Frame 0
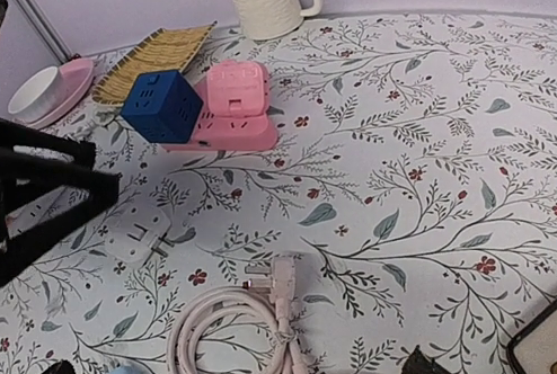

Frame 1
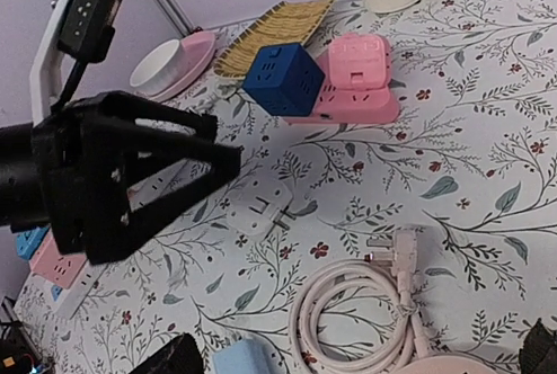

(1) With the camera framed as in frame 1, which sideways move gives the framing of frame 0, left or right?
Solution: Right
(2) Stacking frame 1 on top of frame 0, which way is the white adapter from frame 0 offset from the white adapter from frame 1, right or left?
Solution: Left
